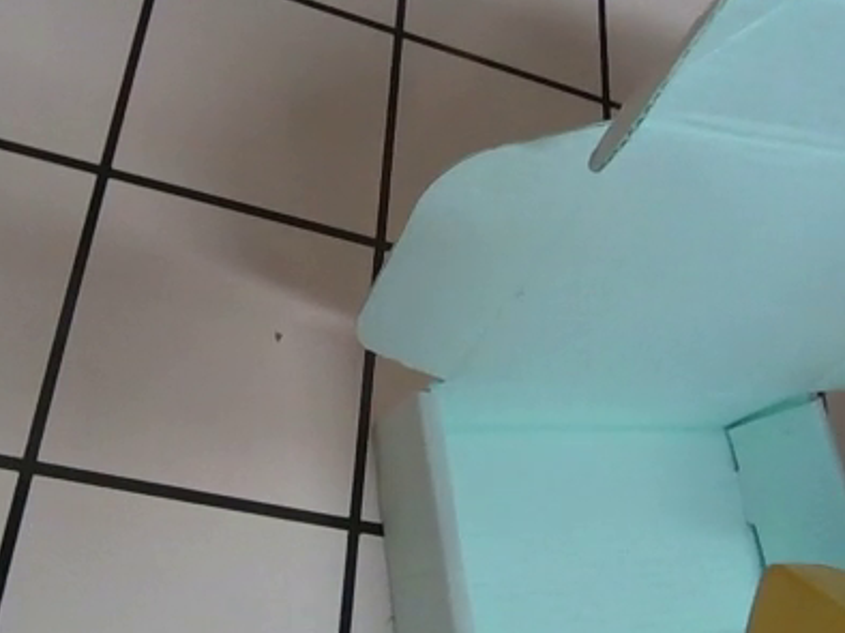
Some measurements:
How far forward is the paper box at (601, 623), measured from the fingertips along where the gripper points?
~133 millimeters

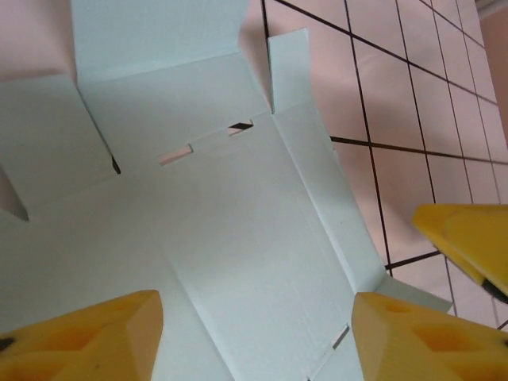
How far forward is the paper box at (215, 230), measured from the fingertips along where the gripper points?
~66 millimeters

